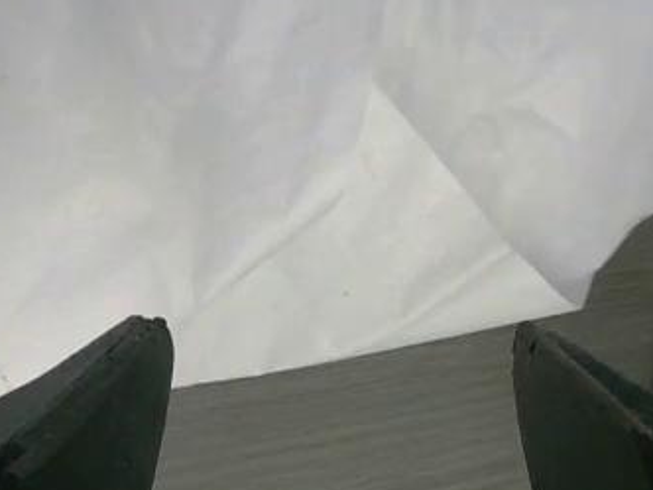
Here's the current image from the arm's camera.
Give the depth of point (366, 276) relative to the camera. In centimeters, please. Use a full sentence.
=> Looking through the camera, point (366, 276) is about 31.2 cm away.
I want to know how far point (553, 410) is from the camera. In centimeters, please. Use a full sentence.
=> Point (553, 410) appears at a camera distance of 11.9 cm.
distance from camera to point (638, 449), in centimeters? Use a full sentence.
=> Seen from the camera, point (638, 449) lies at a depth of 8.5 cm.
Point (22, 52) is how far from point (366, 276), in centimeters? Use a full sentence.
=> The estimated distance from point (22, 52) to point (366, 276) is 15.5 cm.
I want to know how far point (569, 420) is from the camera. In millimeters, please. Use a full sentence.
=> Point (569, 420) lies at roughly 112 mm from the camera.
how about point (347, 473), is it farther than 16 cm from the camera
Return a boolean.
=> True
